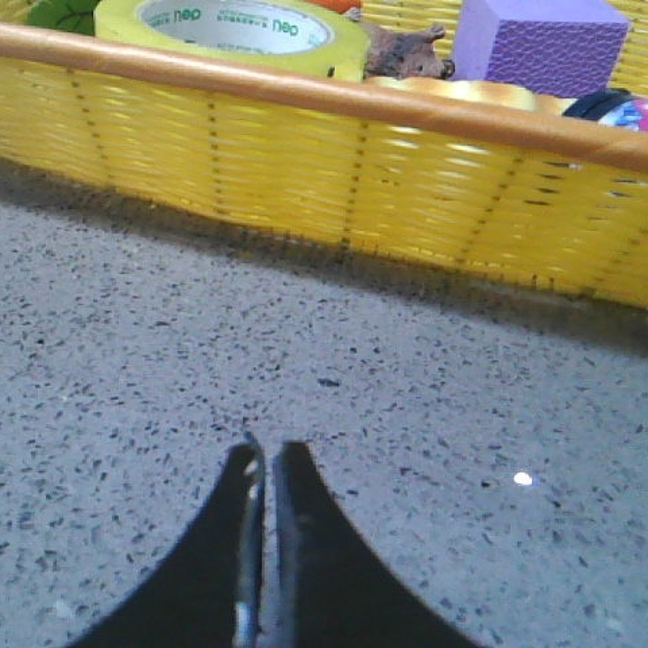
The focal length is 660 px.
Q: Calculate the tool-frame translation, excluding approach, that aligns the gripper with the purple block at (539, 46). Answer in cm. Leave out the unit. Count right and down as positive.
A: (12.7, -7.7)
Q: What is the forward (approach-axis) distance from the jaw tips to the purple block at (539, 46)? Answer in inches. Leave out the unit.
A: 8.9
